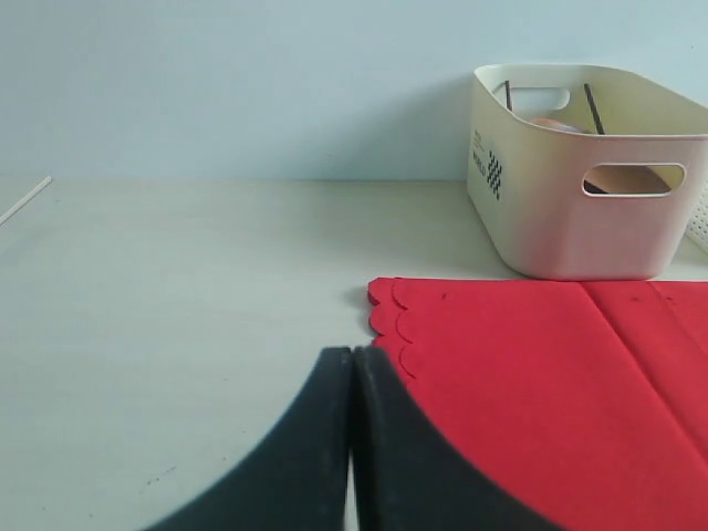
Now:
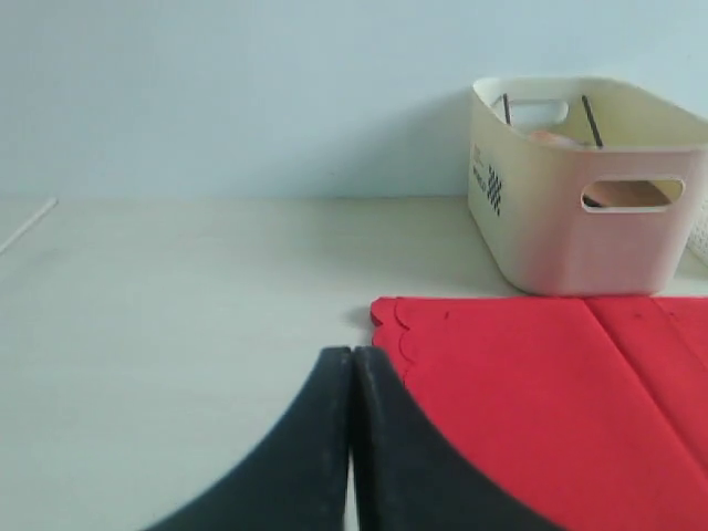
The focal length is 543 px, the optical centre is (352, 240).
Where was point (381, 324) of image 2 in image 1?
[378, 304]
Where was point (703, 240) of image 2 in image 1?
[701, 227]
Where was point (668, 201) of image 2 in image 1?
[668, 188]
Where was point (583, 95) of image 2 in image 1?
[585, 83]
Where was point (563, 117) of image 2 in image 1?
[565, 104]
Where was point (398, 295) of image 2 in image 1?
[396, 276]
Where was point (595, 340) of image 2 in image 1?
[592, 324]
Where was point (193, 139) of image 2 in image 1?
[191, 118]
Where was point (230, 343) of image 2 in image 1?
[228, 321]
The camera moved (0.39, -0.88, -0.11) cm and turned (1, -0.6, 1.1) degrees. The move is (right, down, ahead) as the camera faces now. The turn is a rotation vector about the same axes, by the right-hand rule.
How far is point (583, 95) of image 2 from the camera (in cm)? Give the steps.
Same point in image 1: (585, 83)
Lens distortion: small
Corrected for the turn = (585, 83) rotated by (-1, 0.6, -1.1) degrees = (588, 88)
Shift in y = 88 - 95 = -7 px, too small to triangulate
Estimated depth ≈ 63.2 cm
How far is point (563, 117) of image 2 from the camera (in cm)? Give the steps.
Same point in image 1: (565, 104)
Lens distortion: small
Corrected for the turn = (565, 104) rotated by (-1, 0.6, -1.1) degrees = (568, 109)
Shift in y = 109 - 117 = -8 px, too small to triangulate
Estimated depth ≈ 64.8 cm
